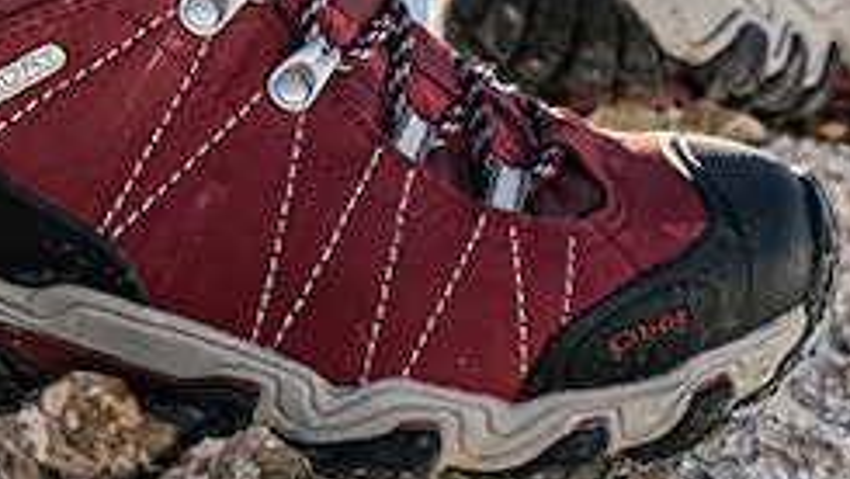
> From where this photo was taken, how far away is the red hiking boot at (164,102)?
699 mm
